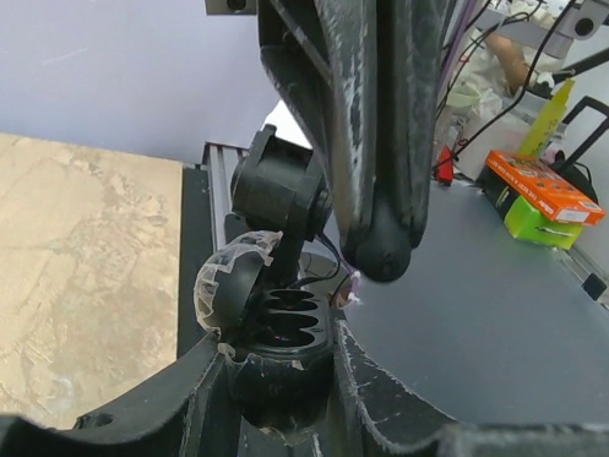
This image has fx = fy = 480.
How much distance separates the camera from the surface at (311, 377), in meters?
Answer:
I'd say 0.108 m.
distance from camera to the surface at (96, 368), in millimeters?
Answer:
The surface at (96, 368) sits about 360 mm away.
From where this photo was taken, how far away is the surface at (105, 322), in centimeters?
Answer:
It's 39.9 cm away.
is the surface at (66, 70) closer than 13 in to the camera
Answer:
No.
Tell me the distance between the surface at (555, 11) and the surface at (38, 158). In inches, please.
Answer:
Around 28.1 in.
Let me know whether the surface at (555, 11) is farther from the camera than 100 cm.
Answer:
No.
